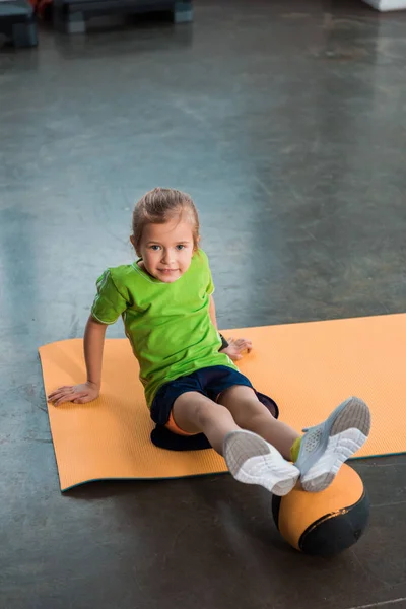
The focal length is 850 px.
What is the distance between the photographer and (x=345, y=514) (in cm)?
193

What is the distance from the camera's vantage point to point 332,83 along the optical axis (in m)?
5.52

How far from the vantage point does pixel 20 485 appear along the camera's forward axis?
228 cm

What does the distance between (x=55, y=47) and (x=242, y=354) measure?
4.14 metres

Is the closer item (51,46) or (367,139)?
(367,139)

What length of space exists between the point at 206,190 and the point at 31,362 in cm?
164

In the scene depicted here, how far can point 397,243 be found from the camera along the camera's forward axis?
366cm

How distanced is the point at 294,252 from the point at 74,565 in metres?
1.92

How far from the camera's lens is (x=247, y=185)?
4.21m

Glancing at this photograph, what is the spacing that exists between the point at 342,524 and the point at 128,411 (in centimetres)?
83

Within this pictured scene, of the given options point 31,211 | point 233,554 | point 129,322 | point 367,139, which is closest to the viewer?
point 233,554

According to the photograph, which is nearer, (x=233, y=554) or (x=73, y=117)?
(x=233, y=554)

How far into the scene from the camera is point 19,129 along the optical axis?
15.8 ft

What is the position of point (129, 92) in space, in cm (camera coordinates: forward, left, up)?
(541, 47, 134)

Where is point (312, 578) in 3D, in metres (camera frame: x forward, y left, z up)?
(1.97, -0.25, -0.63)

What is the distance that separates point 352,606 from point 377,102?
390 cm

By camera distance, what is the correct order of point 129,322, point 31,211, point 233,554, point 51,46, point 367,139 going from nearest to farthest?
point 233,554 → point 129,322 → point 31,211 → point 367,139 → point 51,46

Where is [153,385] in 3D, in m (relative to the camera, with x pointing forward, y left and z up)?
(2.39, 0.14, -0.23)

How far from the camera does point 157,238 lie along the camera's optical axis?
2244mm

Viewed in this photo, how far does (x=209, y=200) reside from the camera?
13.3 ft

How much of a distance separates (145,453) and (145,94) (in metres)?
3.48

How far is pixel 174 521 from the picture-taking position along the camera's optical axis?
2.15 meters

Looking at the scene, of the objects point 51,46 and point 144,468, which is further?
point 51,46
